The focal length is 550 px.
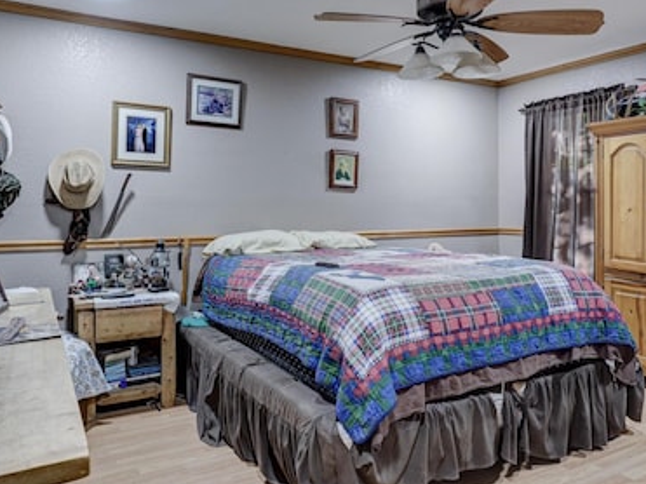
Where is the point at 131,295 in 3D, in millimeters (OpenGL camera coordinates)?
(-1196, -322, -3453)

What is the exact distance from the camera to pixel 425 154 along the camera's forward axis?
5091mm

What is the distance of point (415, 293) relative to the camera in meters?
2.40

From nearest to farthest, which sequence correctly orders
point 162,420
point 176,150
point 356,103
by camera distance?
point 162,420
point 176,150
point 356,103

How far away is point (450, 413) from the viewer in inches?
94.7

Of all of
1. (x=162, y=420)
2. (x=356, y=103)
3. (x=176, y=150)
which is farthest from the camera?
(x=356, y=103)

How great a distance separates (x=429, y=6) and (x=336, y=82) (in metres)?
2.05

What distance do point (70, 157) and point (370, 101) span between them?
2490 mm

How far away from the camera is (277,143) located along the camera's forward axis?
4.33m

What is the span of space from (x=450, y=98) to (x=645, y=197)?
207 cm

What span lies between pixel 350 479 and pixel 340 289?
746mm

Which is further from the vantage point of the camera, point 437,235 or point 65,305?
point 437,235

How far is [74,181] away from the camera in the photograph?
11.3 feet

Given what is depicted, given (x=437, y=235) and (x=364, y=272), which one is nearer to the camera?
(x=364, y=272)

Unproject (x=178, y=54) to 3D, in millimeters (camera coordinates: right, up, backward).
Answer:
(-1055, 1374, -3903)

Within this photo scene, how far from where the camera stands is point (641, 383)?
3030 mm

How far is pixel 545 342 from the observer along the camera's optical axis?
2649 millimetres

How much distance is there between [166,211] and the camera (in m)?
3.93

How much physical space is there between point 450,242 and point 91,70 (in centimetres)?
346

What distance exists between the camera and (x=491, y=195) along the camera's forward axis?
5545 millimetres

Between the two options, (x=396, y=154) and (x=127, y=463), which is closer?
(x=127, y=463)

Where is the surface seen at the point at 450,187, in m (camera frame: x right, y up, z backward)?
(1.23, 0.54, -5.26)

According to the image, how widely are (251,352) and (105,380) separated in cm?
89
